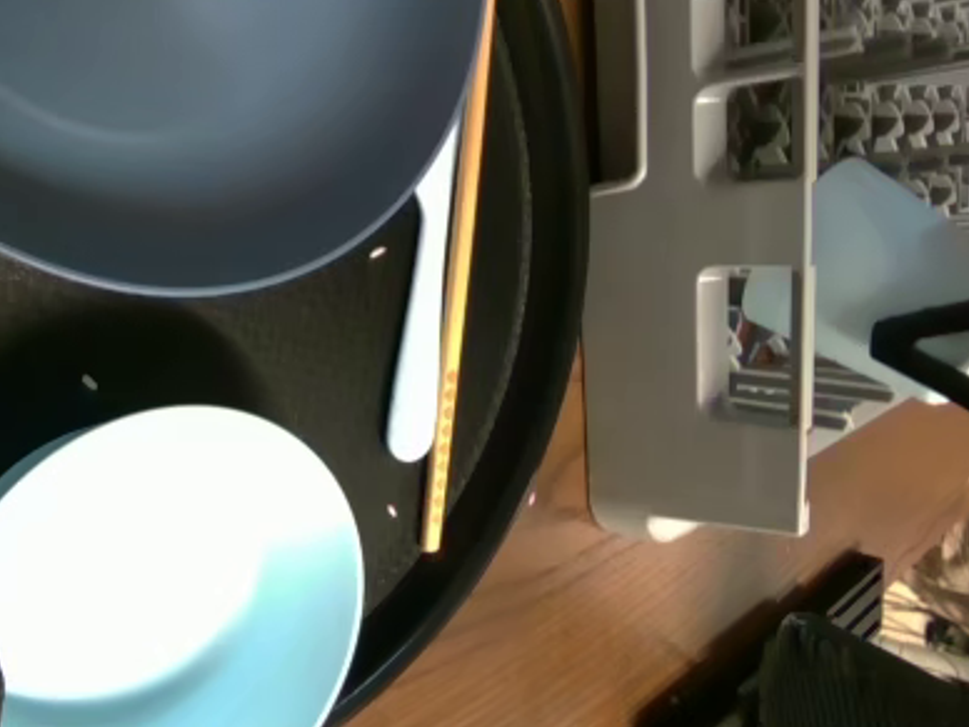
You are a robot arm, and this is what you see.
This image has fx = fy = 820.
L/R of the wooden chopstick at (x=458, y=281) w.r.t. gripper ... Right
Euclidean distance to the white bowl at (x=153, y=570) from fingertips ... 17.1 cm
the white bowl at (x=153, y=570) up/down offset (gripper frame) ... Down: 9.2 cm
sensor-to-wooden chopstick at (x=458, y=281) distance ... 30.9 cm
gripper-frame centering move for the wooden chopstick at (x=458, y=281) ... Right: 2.8 cm; down: 3.2 cm
